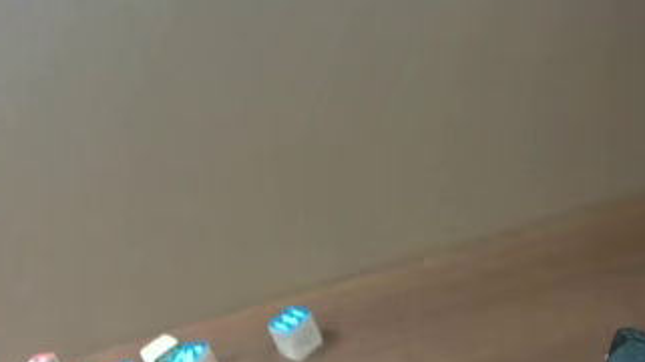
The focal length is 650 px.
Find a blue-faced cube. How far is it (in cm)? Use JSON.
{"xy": [292, 328], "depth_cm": 54.2}
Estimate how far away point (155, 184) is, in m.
0.662
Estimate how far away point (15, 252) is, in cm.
70.5
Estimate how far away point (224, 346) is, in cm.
61.6
